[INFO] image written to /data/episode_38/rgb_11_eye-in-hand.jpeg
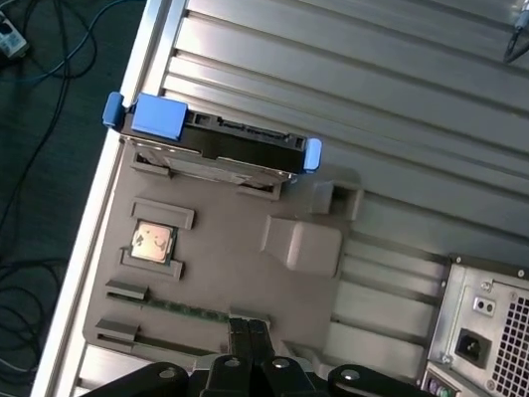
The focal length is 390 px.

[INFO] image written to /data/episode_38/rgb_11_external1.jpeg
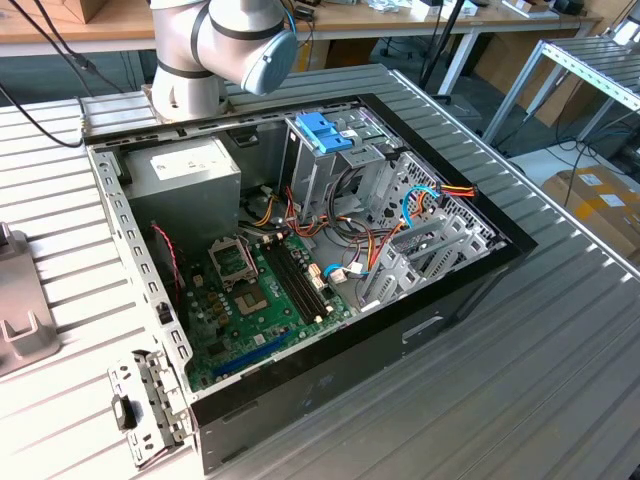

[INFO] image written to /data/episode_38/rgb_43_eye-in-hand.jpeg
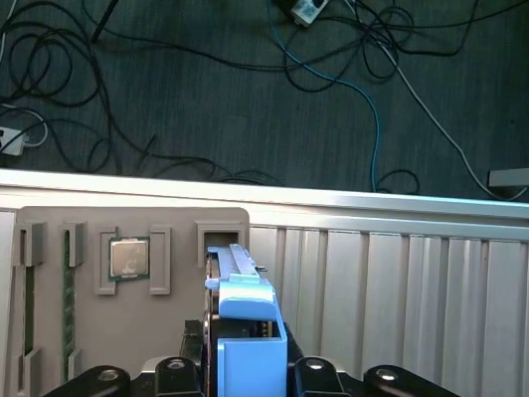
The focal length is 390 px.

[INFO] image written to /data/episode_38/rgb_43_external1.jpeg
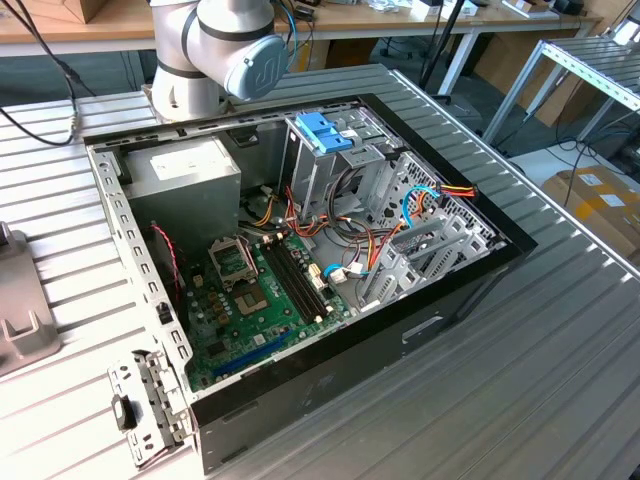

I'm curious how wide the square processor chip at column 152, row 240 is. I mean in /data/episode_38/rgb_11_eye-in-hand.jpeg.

roughly 3.7cm

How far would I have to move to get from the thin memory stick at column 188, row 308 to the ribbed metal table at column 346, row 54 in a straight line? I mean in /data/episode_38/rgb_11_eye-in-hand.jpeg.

I get 28.3cm.

